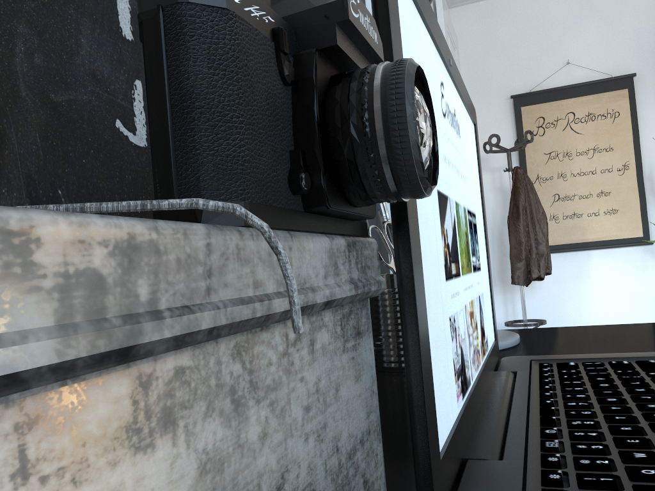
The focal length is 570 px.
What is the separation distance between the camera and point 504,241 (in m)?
4.06

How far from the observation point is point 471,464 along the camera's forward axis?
1.06ft

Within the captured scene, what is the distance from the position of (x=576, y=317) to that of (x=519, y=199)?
3.37 ft

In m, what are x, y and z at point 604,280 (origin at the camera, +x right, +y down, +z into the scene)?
(1.88, 0.17, 3.84)

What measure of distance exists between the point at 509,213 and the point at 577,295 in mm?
847

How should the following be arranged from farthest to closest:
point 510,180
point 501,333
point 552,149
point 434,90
point 552,149
point 510,180
point 501,333
point 434,90

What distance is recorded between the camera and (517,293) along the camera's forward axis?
13.2 ft

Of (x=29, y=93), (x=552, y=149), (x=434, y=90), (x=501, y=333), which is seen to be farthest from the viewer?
(x=552, y=149)

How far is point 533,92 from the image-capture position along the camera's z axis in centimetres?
394

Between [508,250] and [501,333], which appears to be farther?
[508,250]

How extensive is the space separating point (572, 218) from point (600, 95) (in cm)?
84

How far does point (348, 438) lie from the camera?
202mm

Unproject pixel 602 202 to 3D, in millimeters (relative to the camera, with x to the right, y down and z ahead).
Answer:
(1846, -356, 3811)

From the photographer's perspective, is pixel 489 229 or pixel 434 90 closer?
pixel 434 90

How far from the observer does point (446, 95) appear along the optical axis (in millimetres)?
440

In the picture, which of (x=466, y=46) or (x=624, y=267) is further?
(x=466, y=46)

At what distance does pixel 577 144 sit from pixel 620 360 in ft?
12.0

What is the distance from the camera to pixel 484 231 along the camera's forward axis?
65cm

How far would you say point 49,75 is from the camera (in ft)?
1.61

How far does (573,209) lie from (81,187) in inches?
152

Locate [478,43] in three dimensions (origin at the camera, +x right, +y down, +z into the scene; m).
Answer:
(1.10, -1.54, 4.11)

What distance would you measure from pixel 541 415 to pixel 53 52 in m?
0.50

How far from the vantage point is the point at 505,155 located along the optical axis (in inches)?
160
